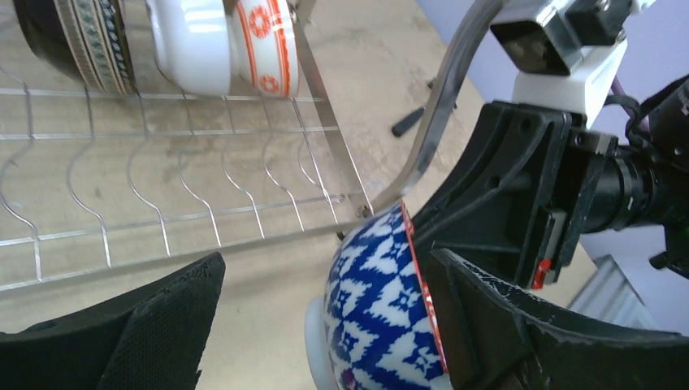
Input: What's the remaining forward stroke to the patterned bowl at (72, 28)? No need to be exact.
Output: About 16 cm along the axis.
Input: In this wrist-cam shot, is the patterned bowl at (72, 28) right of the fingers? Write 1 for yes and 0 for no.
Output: 0
